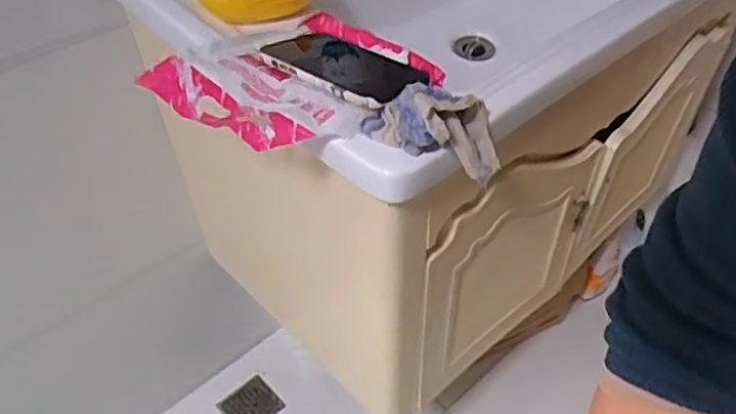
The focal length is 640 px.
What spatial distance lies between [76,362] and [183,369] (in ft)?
0.735

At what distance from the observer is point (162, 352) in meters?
1.280

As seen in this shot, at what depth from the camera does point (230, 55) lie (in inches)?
25.02

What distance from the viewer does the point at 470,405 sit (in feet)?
4.247

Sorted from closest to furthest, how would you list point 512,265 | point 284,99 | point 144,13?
1. point 284,99
2. point 144,13
3. point 512,265

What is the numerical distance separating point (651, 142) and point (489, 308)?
1.312 feet

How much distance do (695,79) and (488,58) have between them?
345 millimetres

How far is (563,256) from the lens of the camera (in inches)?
39.59

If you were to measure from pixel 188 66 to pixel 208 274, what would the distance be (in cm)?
70.9

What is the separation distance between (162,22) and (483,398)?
3.079ft

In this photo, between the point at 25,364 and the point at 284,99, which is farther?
the point at 25,364

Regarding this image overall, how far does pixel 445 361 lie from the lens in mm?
897

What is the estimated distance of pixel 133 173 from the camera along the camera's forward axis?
1025mm

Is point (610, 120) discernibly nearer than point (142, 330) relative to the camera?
Yes

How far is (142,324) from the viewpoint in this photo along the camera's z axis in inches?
47.90

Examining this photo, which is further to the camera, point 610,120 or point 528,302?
point 528,302

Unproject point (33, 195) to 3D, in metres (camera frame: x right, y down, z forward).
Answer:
(-0.449, -0.013, 0.954)

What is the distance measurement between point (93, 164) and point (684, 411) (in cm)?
88.2

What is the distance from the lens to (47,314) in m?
1.084

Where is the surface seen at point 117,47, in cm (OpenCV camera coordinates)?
(-30.0, -19.2, 85.3)

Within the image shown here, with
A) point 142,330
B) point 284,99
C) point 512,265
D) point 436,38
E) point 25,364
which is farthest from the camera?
point 142,330

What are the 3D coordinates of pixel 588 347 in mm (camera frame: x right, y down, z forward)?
(488, 312, 1355)

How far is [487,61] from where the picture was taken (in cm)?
94.8
